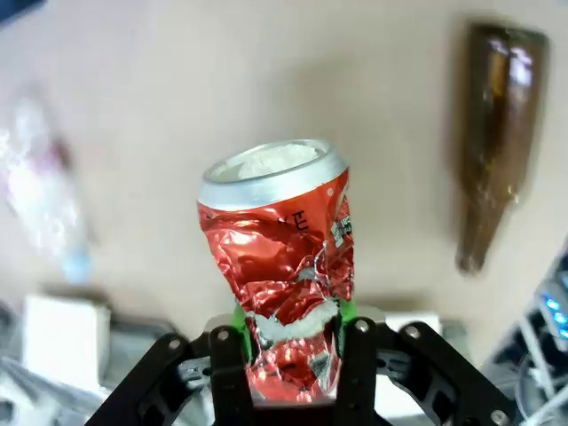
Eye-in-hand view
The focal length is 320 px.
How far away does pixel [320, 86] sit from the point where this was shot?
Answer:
19 centimetres, roughly.
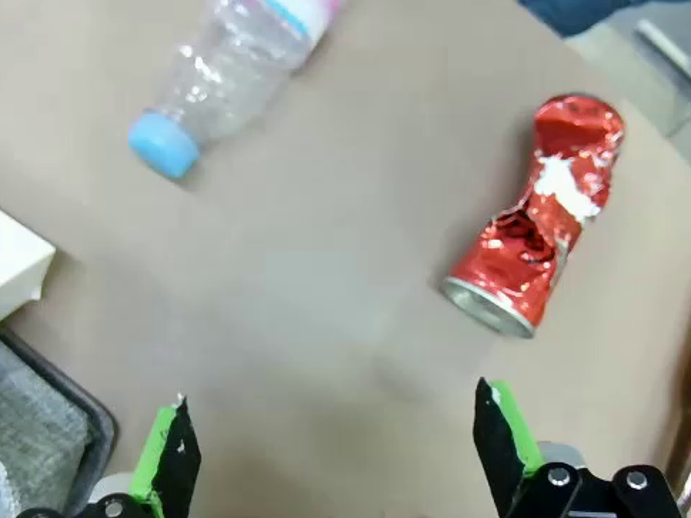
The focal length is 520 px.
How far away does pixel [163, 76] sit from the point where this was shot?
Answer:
26 centimetres, roughly.
